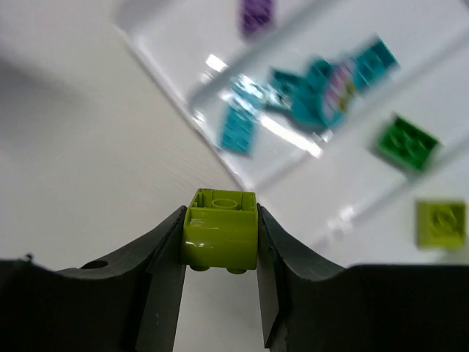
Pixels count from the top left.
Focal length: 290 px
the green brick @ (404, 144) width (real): 4.6 centimeters
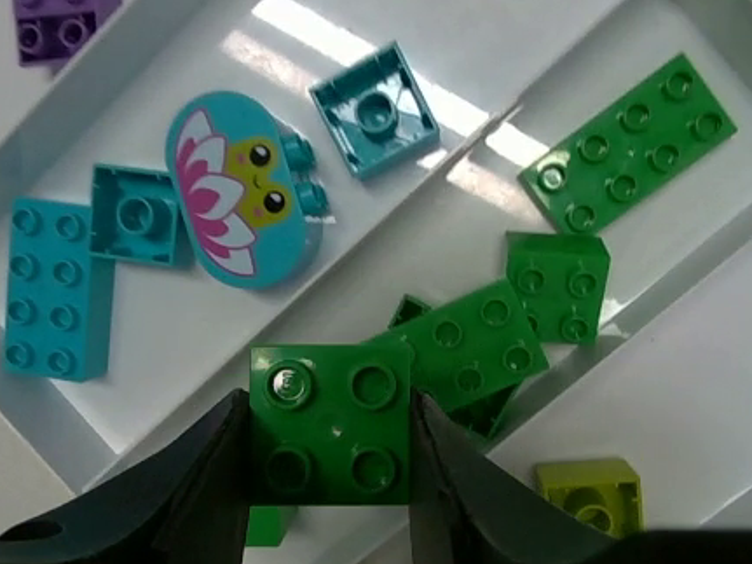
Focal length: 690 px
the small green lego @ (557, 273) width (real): 2.9 centimeters
